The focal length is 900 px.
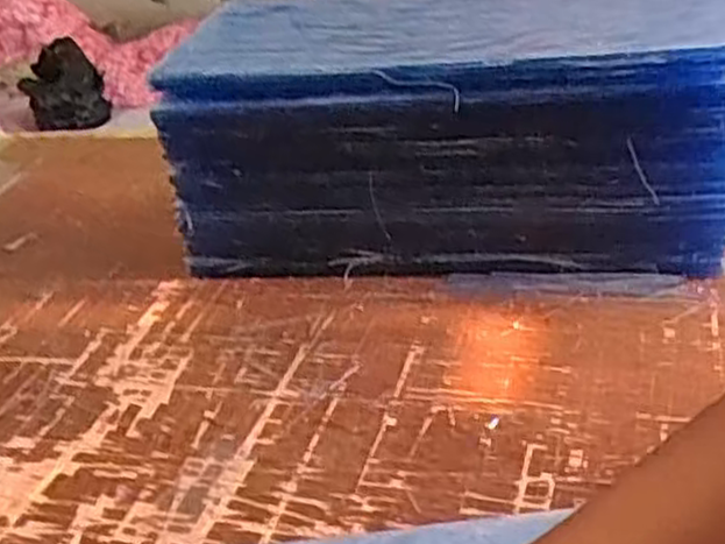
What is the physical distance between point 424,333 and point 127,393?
0.606ft

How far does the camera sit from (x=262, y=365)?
0.568 m

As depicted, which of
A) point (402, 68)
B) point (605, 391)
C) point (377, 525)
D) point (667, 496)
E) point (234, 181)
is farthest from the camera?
point (234, 181)

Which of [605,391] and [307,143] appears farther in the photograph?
[307,143]

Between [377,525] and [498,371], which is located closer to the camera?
[377,525]

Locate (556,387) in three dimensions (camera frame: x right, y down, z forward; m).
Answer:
(0.111, 0.066, 0.506)

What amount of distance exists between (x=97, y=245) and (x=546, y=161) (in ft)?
1.248

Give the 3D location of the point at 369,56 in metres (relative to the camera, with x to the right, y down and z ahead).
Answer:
(0.005, -0.138, 0.573)

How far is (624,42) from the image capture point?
517mm

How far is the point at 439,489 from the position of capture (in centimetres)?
45.4

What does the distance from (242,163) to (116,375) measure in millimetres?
157

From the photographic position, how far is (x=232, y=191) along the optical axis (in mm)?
620

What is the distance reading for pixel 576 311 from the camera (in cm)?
55.9

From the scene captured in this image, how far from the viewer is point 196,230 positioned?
2.120ft

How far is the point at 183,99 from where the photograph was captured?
1.942ft

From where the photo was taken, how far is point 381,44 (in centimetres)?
59.2

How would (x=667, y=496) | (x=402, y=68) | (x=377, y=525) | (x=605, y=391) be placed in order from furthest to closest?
(x=402, y=68), (x=605, y=391), (x=377, y=525), (x=667, y=496)

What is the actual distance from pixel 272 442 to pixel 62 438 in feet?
0.419

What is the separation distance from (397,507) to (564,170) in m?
0.231

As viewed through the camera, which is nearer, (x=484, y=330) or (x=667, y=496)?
(x=667, y=496)

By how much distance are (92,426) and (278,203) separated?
7.26 inches

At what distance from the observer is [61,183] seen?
84.2 centimetres

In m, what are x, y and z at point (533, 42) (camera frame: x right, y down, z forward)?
(0.104, -0.140, 0.535)
